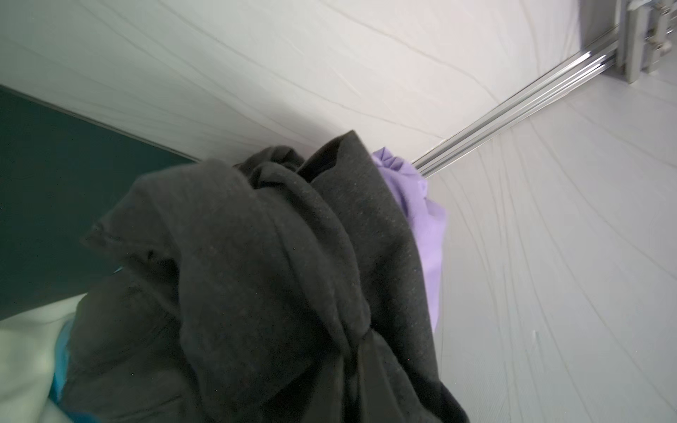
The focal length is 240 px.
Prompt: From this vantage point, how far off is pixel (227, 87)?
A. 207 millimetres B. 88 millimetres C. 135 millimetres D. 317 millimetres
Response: D

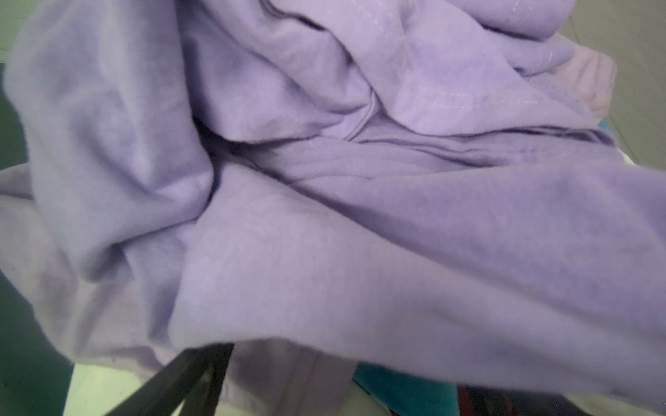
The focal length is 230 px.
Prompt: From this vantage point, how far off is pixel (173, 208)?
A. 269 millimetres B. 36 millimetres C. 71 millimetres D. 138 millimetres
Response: C

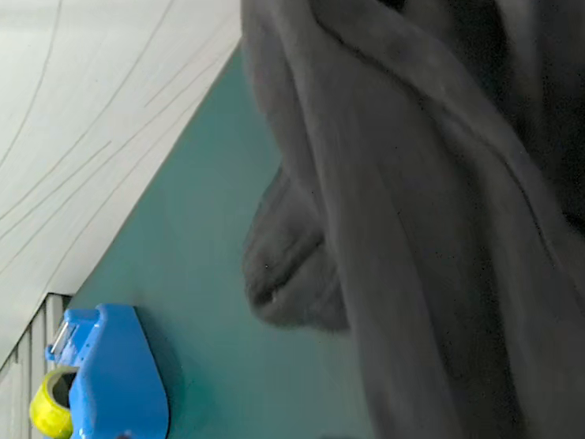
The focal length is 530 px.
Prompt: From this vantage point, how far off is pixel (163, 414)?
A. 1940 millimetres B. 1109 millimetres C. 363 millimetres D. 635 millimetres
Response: C

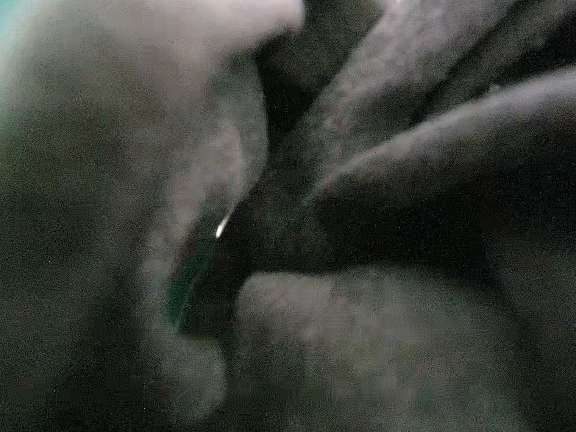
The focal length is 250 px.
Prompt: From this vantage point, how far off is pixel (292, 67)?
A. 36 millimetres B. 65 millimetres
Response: B

